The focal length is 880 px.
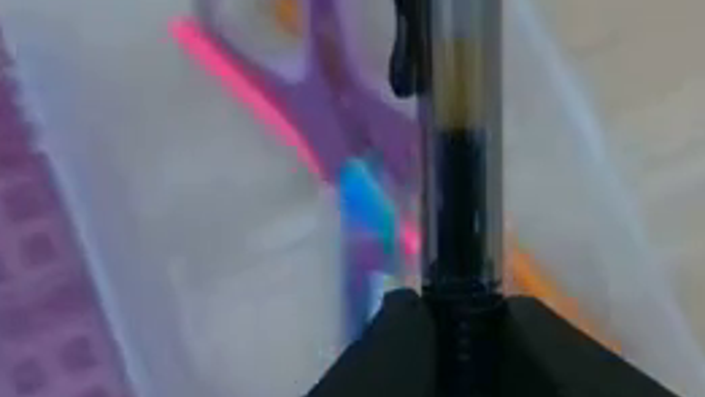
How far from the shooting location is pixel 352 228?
249 millimetres

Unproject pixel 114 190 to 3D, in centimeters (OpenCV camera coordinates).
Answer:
(-7.1, -0.3, 26.4)

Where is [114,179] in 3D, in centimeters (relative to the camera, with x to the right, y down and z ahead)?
(-7.1, -0.6, 26.4)

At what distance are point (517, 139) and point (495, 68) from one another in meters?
0.15

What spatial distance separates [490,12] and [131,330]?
0.18 meters

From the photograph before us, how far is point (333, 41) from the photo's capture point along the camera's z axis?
257mm

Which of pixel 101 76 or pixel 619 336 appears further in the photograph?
pixel 101 76

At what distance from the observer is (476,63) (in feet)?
0.33

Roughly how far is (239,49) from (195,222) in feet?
0.17

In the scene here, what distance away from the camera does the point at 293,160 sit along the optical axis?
256mm

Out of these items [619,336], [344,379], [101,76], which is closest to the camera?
[344,379]

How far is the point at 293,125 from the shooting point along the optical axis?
256 mm

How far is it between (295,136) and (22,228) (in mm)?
80

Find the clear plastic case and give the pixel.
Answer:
[587,206]

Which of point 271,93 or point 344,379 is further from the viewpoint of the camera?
point 271,93

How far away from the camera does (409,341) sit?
91 mm

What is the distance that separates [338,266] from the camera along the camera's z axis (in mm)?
249

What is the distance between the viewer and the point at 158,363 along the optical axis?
0.825 feet
